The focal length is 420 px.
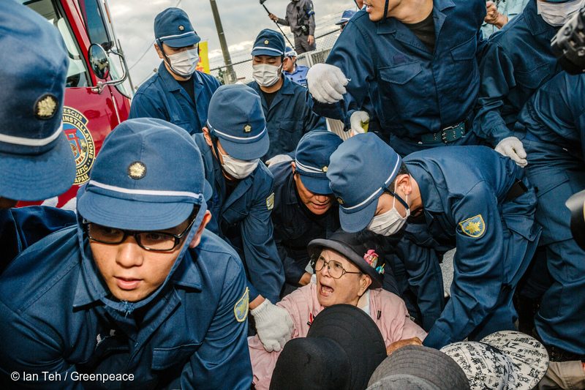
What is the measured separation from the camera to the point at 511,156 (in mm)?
2482

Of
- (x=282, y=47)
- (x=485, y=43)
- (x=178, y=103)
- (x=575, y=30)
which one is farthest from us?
(x=282, y=47)

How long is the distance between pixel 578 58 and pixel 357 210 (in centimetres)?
124

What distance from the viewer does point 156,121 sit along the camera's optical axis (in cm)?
150

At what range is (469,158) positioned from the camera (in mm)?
2305

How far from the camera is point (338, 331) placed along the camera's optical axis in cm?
225

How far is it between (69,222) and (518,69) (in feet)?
8.96

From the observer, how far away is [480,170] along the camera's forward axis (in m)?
2.24

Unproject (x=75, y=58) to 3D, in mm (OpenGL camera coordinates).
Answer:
(-1611, 1010, -3137)

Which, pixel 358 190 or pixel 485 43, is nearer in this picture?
pixel 358 190

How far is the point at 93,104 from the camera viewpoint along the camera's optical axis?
10.0 feet

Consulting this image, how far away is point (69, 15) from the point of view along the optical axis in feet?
10.3

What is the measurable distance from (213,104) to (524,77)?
1967 millimetres

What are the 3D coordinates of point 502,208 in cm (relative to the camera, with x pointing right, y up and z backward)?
(125, -8, -252)

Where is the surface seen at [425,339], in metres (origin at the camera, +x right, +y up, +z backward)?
(0.75, -0.81, -2.36)

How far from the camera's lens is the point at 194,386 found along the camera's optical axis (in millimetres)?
1845

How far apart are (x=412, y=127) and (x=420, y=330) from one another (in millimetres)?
1279

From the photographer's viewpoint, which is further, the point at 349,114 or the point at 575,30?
the point at 349,114

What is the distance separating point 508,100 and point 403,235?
3.86ft

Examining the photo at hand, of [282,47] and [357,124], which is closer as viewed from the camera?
[357,124]

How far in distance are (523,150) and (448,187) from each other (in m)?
0.68

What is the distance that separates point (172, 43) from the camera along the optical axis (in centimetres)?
362

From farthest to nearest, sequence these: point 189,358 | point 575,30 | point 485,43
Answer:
point 485,43 > point 189,358 > point 575,30
